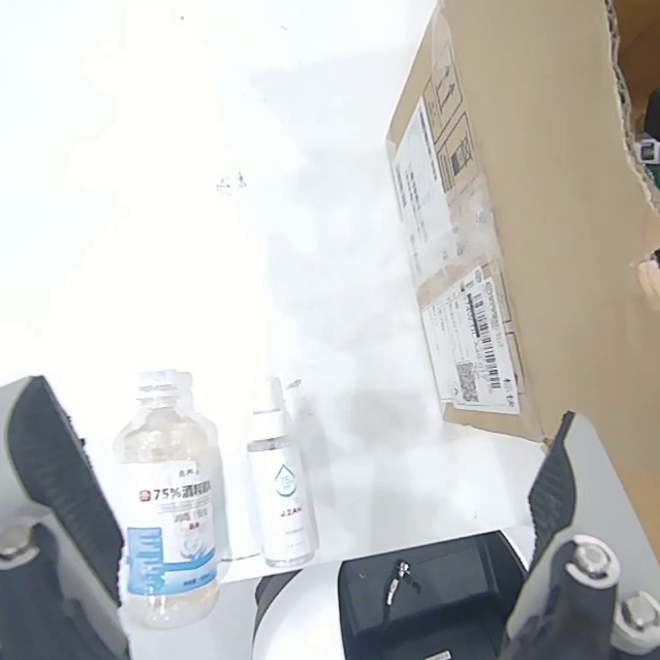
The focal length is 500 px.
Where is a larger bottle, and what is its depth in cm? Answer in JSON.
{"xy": [163, 450], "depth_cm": 34.1}
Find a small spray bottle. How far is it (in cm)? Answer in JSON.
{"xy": [283, 496], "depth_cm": 36.0}
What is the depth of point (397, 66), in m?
0.40
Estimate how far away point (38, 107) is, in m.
0.38
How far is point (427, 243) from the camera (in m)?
0.33
